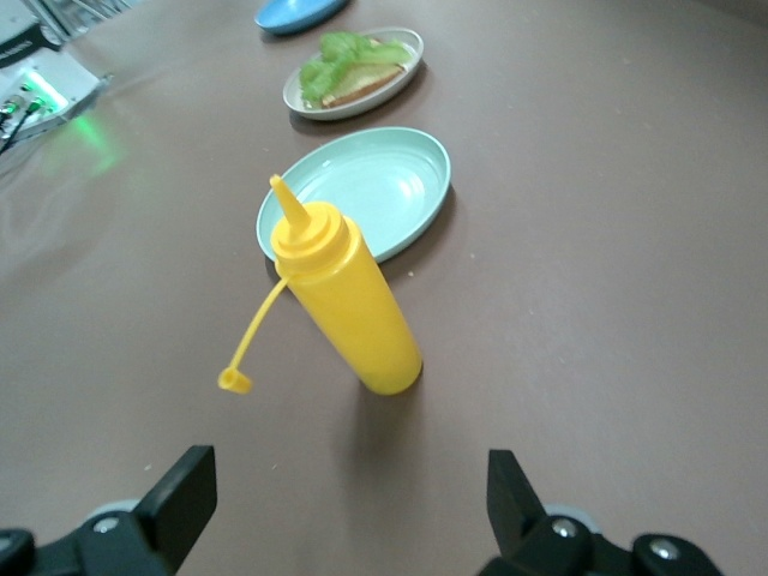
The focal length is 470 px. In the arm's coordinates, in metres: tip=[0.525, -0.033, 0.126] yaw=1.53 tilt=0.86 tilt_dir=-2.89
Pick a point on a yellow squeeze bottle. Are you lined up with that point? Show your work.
Yellow squeeze bottle: at (327, 264)
Spot straight below the gripper: (441, 537)
Offset right in the image ≈ -0.016 m
Offset up in the image ≈ 0.093 m
Image right, in the arm's axes = (cos(yaw), sin(yaw)) = (cos(1.53), sin(1.53)) = (0.041, 0.999)
Image up, in the arm's axes = (-sin(yaw), cos(yaw)) = (-0.999, 0.041)
Move = offset right × image right + offset up × image up = -0.016 × (0.041, 0.999) + 0.093 × (-0.999, 0.041) = (-0.094, -0.012) m
Target = tip + move = (0.525, -0.033) + (-0.094, -0.012) = (0.431, -0.045) m
Distance to move = √((-0.094)² + (-0.012)²) = 0.095 m
Lined up (within 0.02 m)? 0.095 ≥ 0.02, so no
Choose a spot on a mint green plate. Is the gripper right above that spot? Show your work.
Mint green plate: at (385, 177)
Spot straight below the gripper: (441, 537)
Offset right in the image ≈ -0.028 m
Offset up in the image ≈ 0.335 m
Image right, in the arm's axes = (cos(yaw), sin(yaw)) = (cos(1.53), sin(1.53)) = (0.041, 0.999)
Image up, in the arm's axes = (-sin(yaw), cos(yaw)) = (-0.999, 0.041)
Move = offset right × image right + offset up × image up = -0.028 × (0.041, 0.999) + 0.335 × (-0.999, 0.041) = (-0.336, -0.014) m
Target = tip + move = (0.525, -0.033) + (-0.336, -0.014) = (0.189, -0.047) m
Distance to move = √((-0.336)² + (-0.014)²) = 0.336 m
Lined up (within 0.02 m)? 0.336 ≥ 0.02, so no
